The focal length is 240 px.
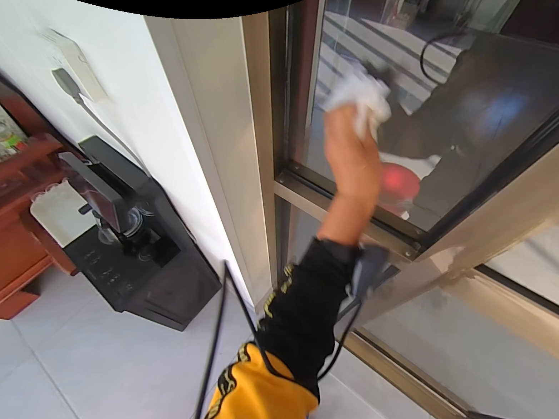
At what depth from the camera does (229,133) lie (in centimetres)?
39.2

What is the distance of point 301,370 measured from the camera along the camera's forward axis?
26.7 centimetres

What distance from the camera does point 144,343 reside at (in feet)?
5.26

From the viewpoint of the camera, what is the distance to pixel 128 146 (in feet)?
1.80

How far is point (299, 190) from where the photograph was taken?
1.706 ft

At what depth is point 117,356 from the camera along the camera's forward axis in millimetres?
1451

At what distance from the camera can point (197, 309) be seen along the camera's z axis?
119.1 centimetres

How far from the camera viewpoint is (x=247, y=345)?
27.6cm

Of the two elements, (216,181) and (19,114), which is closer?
(216,181)

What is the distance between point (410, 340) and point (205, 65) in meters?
1.46

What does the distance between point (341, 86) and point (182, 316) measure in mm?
1152

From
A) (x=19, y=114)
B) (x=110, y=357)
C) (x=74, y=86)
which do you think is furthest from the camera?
(x=110, y=357)

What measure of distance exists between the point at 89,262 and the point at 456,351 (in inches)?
63.26

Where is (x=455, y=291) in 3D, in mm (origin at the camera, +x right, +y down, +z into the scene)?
(881, 412, 1226)

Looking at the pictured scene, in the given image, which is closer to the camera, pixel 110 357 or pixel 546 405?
pixel 546 405

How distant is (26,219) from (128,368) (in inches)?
40.43

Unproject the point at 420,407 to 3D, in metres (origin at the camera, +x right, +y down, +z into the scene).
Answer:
(0.606, 0.853, 1.056)

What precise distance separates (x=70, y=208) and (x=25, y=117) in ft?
1.57

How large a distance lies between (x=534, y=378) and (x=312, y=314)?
1352mm

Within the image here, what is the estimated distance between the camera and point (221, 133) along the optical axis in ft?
1.24

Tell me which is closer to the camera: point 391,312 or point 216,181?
point 216,181

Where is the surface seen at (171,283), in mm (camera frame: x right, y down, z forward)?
(-417, 286, 949)

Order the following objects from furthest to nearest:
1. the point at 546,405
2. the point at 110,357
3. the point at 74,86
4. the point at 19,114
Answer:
the point at 110,357 → the point at 19,114 → the point at 546,405 → the point at 74,86
